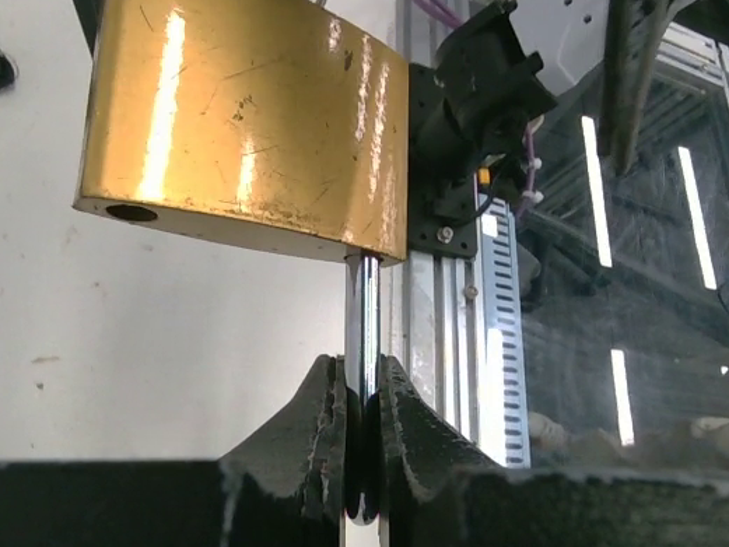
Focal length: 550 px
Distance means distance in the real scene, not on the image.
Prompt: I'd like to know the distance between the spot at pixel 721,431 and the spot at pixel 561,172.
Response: 30.6 cm

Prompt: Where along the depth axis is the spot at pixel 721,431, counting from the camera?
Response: 53.5 cm

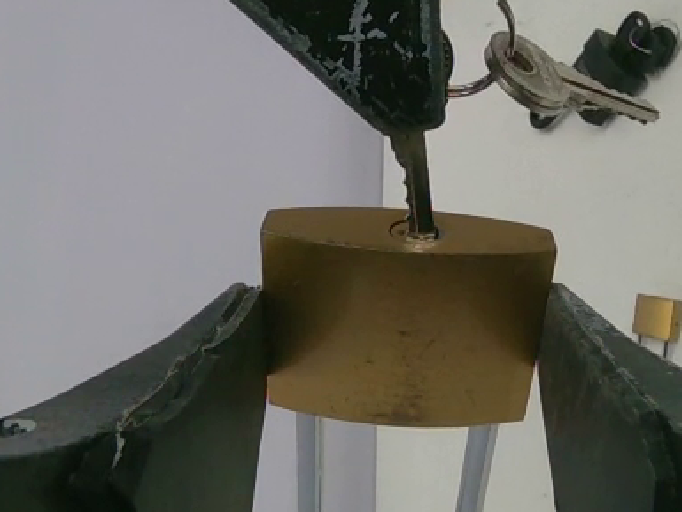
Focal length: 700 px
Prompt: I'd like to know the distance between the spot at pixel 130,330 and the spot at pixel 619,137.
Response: 47.0 cm

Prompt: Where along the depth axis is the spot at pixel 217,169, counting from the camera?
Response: 75.2 cm

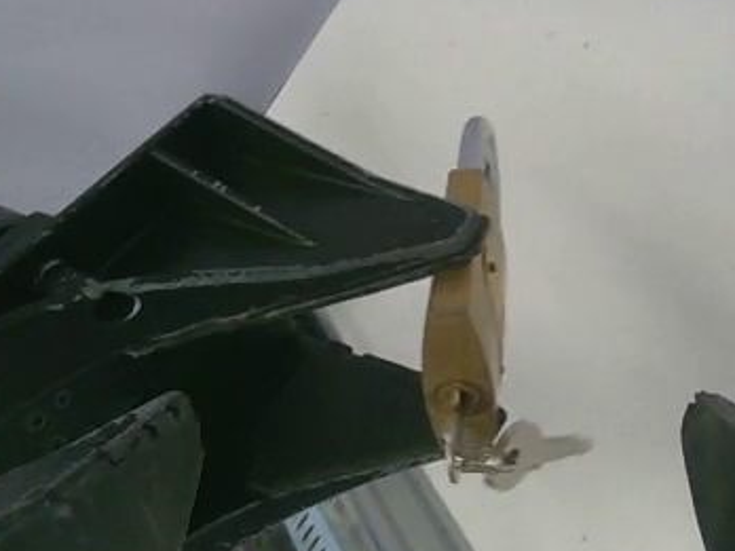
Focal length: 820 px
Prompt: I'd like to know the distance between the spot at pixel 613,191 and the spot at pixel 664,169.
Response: 3.4 cm

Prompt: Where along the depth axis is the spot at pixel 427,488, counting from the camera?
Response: 52.7 cm

